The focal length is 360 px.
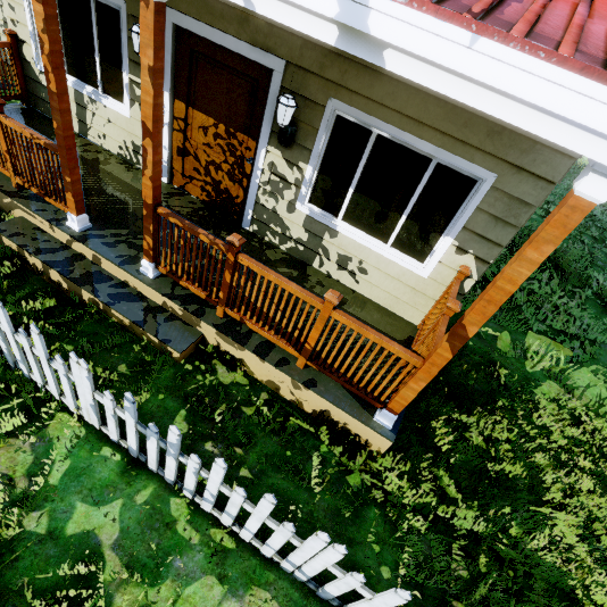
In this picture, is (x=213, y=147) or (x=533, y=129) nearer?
(x=533, y=129)

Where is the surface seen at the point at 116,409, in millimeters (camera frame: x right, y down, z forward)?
(-1510, 862, 2818)

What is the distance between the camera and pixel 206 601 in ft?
8.63

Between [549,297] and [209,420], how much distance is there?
7.17m

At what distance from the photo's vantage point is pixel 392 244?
4827mm

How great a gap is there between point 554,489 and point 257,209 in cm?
522

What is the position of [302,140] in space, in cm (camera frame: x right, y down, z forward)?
(-2, -199, 461)

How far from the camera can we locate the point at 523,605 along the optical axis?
3271mm

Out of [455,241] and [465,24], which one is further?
[455,241]

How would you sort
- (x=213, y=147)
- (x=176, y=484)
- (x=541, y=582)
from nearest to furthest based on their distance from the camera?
1. (x=176, y=484)
2. (x=541, y=582)
3. (x=213, y=147)

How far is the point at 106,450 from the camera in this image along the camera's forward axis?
315 centimetres

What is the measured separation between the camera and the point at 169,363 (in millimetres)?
3942

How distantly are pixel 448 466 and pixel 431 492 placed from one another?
0.57m

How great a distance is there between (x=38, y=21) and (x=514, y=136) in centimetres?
445

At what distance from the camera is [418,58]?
2068 mm

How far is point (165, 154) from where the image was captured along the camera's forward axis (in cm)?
565

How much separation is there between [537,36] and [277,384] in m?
3.42

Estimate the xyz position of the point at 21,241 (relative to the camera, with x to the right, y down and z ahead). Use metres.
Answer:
(-3.49, -0.75, 4.39)

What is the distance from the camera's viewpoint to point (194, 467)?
2654mm

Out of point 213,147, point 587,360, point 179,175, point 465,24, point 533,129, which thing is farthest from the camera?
point 587,360

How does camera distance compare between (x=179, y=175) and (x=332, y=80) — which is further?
(x=179, y=175)

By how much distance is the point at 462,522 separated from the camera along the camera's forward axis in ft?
11.8

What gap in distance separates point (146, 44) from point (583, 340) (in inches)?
316
